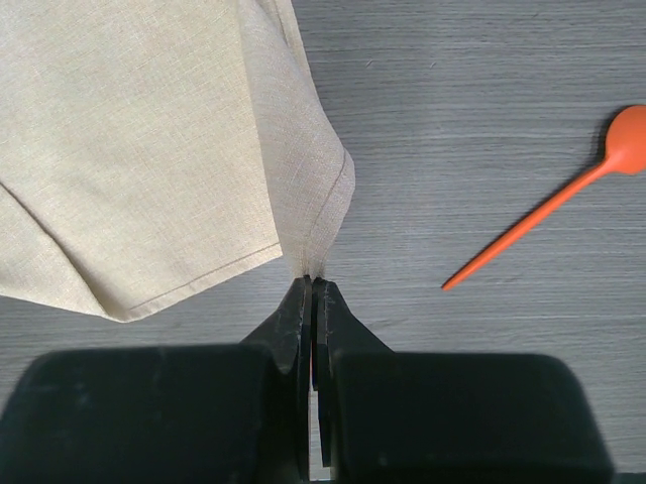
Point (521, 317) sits 29.5 centimetres from the camera.
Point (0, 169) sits 25.6 centimetres from the camera.
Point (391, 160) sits 25.9 centimetres from the camera.
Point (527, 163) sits 26.2 centimetres from the camera.
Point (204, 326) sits 29.3 centimetres from the camera.
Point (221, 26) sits 23.4 centimetres from the camera.
